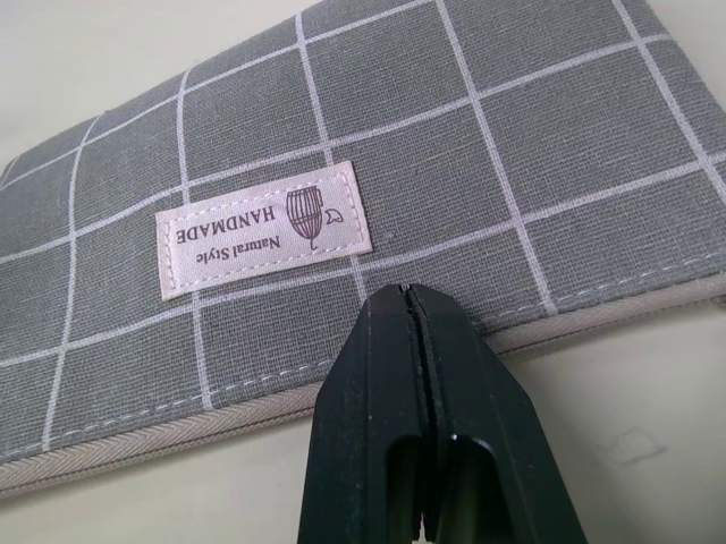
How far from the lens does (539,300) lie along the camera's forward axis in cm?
8.9

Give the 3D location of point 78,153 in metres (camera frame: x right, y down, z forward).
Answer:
(-0.090, -0.038, 0.143)

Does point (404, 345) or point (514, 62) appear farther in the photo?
point (514, 62)

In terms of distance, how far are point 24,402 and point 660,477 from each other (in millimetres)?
141

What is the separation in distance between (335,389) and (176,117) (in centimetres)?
10.4

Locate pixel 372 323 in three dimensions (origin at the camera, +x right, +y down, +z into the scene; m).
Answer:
(0.003, 0.009, 0.076)

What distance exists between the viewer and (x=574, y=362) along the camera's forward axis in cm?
9.2

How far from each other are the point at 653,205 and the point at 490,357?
5.1cm

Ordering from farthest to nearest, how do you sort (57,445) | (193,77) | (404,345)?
(193,77) → (57,445) → (404,345)

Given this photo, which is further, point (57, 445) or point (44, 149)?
point (44, 149)

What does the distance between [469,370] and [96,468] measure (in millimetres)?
91

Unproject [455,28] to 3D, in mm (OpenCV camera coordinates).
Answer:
(26, -64, 117)

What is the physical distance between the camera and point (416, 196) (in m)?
0.105

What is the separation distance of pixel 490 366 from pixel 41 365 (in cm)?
11.1

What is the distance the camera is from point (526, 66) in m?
0.108

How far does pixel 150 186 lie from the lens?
0.412 ft

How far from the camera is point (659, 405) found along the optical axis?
0.283ft

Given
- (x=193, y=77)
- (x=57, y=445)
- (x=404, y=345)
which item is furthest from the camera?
(x=193, y=77)

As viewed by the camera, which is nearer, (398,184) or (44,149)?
(398,184)

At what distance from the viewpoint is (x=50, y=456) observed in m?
0.102

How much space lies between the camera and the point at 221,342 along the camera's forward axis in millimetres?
102

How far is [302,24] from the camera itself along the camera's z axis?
0.428ft

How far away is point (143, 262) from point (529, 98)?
10.5 cm
